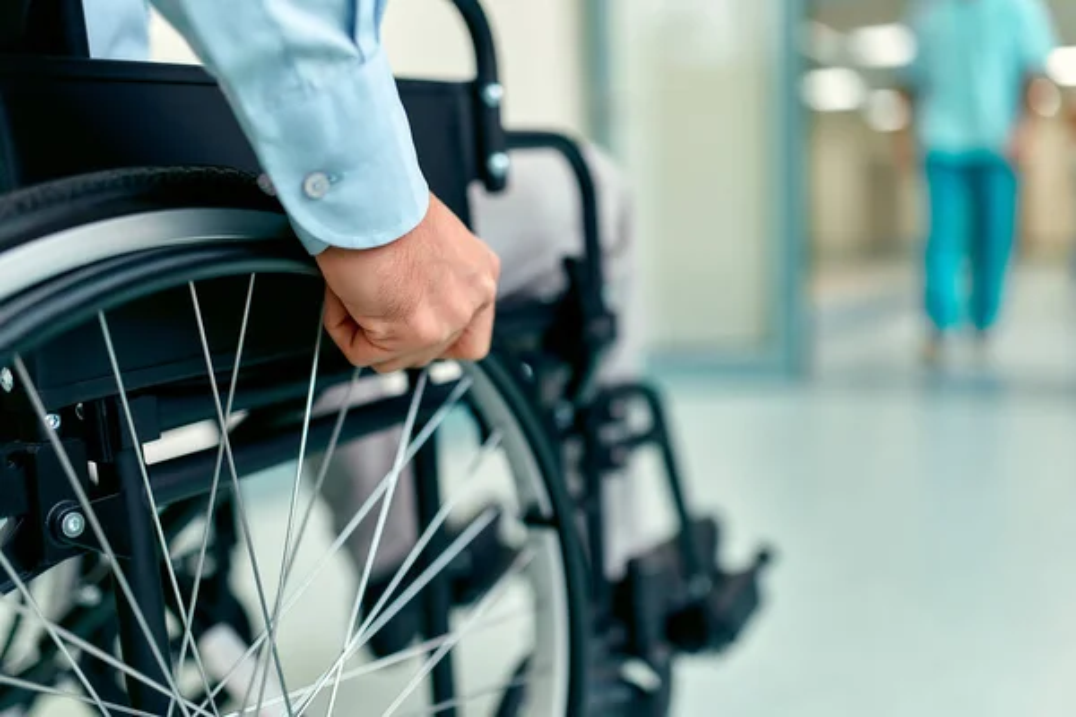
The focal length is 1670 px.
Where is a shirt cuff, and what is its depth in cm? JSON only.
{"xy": [341, 156], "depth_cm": 86.5}
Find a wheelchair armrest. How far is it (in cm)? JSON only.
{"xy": [583, 275], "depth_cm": 123.6}
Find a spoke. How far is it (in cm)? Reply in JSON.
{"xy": [217, 472], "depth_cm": 93.0}
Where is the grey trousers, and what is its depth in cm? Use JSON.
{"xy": [524, 273], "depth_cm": 130.0}
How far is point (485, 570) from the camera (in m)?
1.393
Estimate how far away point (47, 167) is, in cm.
87.3
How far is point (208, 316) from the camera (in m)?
0.924
